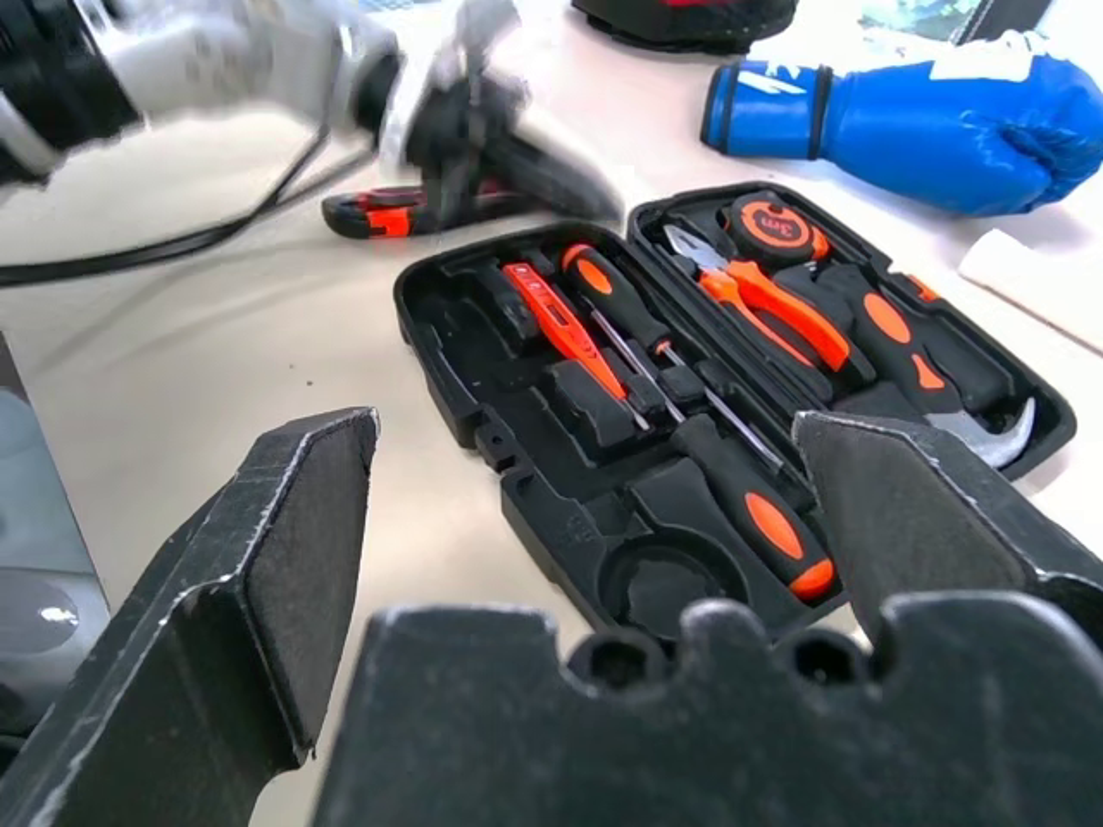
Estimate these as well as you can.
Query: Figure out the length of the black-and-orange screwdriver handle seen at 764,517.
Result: Taking its longest dimension, the black-and-orange screwdriver handle seen at 764,517 measures about 9.1 cm.
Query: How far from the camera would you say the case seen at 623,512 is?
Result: The camera depth at the case seen at 623,512 is 28.0 cm.
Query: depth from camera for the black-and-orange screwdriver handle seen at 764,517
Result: The camera depth at the black-and-orange screwdriver handle seen at 764,517 is 27.7 cm.
